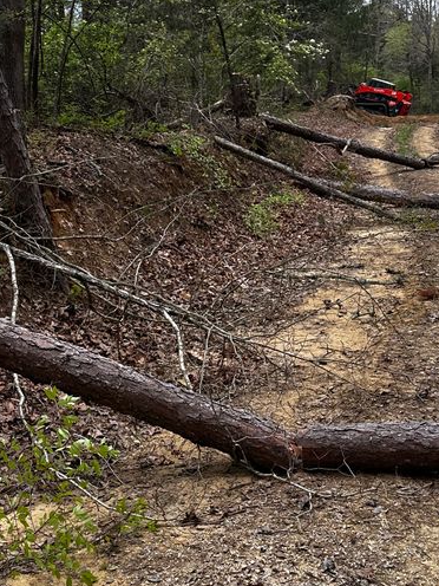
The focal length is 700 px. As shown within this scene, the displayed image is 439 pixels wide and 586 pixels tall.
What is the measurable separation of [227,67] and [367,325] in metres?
8.73

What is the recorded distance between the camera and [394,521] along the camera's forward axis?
4.32 metres

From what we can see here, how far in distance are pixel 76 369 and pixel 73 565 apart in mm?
1539

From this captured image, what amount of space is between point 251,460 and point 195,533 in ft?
2.95

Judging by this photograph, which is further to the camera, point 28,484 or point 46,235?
point 46,235

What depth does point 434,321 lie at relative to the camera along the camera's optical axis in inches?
301

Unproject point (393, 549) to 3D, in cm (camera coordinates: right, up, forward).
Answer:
(96, -142, 403)

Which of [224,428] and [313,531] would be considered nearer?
[313,531]

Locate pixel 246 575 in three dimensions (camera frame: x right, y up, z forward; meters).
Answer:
(0.13, -1.52, 3.84)

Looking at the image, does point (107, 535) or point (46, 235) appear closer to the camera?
point (107, 535)

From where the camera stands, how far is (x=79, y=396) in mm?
5051

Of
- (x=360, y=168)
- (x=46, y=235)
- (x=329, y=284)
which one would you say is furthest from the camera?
(x=360, y=168)

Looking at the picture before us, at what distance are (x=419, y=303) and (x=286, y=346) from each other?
6.60ft

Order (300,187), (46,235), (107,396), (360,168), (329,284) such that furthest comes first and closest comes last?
(360,168) > (300,187) > (329,284) > (46,235) > (107,396)

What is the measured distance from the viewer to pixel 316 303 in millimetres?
8658

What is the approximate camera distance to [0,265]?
22.9ft

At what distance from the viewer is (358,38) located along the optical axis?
34921mm

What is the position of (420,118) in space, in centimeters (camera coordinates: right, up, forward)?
(963, 845, 3430)

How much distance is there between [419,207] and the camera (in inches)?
553

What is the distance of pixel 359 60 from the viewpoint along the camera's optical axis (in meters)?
39.0

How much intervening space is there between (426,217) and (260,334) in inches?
261

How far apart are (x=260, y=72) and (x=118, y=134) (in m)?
5.85

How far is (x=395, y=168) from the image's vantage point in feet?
65.2
